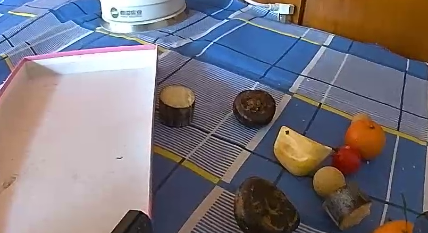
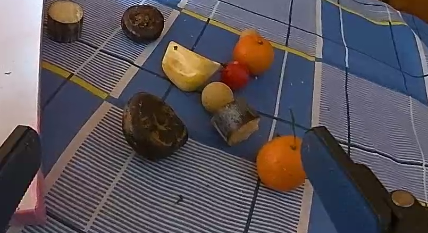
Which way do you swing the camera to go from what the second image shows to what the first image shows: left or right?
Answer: Left
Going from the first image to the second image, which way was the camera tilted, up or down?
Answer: Down
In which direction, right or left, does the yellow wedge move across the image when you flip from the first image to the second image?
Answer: Left
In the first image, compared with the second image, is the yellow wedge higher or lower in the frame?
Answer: Lower
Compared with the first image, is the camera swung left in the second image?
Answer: No
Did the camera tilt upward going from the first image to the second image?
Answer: No
